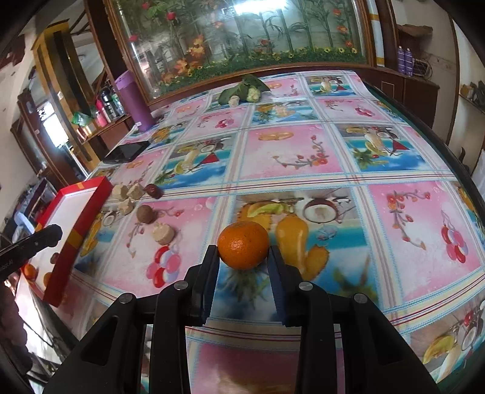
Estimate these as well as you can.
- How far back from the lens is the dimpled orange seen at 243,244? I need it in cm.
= 11.0
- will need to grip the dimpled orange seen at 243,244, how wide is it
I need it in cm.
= 3.3
